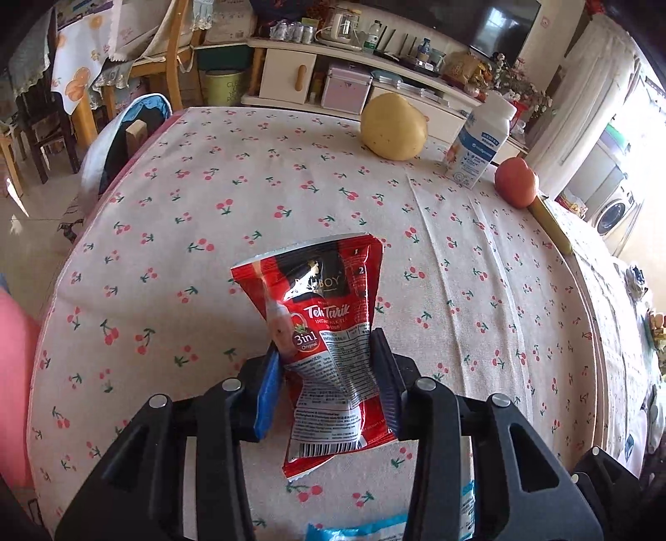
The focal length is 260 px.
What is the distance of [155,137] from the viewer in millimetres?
223

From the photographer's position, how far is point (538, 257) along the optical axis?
0.840 feet

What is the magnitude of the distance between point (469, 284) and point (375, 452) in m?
0.155

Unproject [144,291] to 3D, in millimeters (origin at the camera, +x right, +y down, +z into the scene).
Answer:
(-117, 13, 131)

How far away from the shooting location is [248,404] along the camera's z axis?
70 millimetres

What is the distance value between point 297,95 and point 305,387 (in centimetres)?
134.9

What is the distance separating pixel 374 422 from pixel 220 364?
84 millimetres

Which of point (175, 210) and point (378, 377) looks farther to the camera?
point (175, 210)

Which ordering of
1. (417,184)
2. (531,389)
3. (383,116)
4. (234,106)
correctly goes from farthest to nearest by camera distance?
(234,106) → (417,184) → (383,116) → (531,389)

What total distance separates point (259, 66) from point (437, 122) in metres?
0.988

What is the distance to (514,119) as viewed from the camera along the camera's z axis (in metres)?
1.039

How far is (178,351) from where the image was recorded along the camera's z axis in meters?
0.119

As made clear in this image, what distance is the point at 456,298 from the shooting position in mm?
184

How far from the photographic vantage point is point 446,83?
3.405 ft

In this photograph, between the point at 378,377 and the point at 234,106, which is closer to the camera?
the point at 378,377

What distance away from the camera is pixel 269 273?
11.5 centimetres

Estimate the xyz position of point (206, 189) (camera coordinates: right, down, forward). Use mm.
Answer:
(-102, -69, 189)

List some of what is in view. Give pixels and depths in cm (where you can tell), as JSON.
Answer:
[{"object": "banana", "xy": [549, 225]}, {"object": "white milk bottle", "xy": [478, 142], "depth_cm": 23.9}, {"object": "red Teh Tarik sachet", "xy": [321, 300], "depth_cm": 11.8}, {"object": "cherry-print tablecloth", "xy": [208, 187], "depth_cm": 19.0}, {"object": "red apple", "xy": [515, 183], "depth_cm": 28.6}, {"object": "chair", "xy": [137, 121], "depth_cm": 25.5}]
